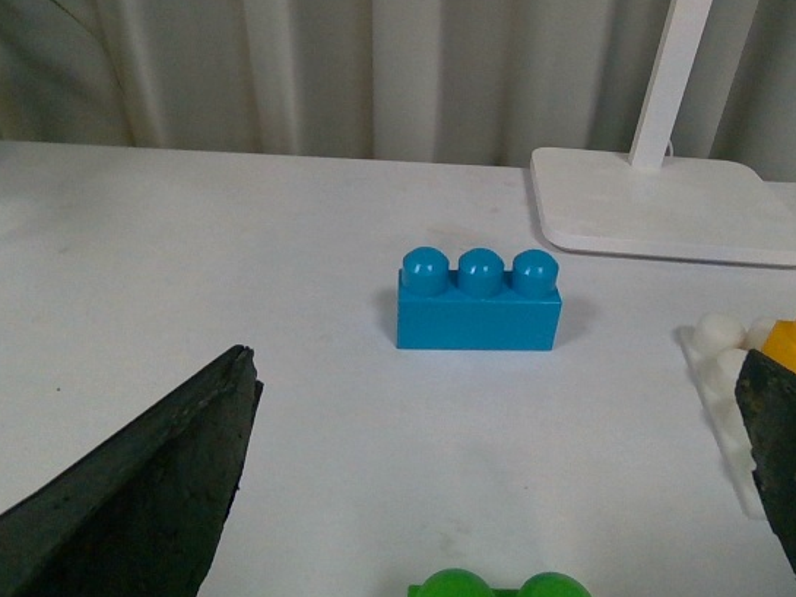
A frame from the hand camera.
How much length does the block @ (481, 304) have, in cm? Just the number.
9.3
